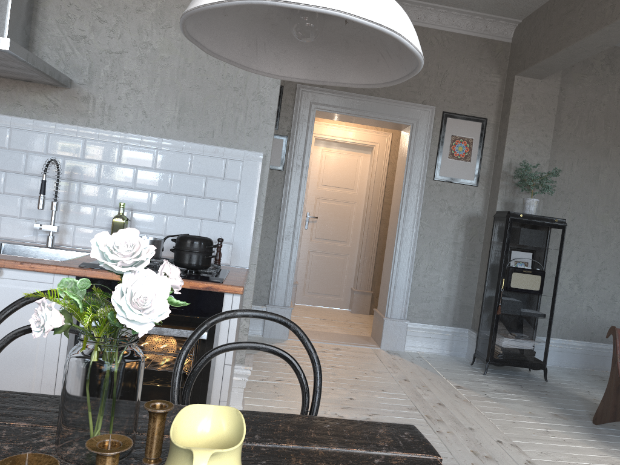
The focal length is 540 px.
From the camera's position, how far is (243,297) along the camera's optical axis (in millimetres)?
3076

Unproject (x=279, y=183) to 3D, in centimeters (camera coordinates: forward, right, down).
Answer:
(506, -51, -46)

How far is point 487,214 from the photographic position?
5.32 meters

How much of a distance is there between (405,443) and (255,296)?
399 cm

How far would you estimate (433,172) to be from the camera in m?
5.24

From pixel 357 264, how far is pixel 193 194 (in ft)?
14.0

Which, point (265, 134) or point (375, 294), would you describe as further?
point (375, 294)

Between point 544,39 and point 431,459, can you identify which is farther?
point 544,39

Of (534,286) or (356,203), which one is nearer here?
(534,286)

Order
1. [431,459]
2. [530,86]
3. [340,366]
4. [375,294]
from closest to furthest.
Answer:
1. [431,459]
2. [340,366]
3. [530,86]
4. [375,294]

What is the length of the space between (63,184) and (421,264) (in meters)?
3.36

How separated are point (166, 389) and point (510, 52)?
14.9 feet

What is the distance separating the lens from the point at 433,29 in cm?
518

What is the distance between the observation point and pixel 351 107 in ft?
16.7

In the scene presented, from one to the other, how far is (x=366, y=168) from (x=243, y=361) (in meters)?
4.45

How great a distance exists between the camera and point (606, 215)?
5486 millimetres

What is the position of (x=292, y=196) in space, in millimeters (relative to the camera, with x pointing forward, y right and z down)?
(5064, -382, -340)

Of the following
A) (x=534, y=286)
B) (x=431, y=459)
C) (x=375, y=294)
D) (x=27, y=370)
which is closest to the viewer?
(x=431, y=459)

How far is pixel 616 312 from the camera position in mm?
5550

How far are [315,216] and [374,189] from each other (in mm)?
857

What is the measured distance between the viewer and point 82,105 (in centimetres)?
295

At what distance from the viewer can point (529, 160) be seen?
515 centimetres

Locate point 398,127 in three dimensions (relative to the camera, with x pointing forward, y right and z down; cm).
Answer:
(540, 66, -106)
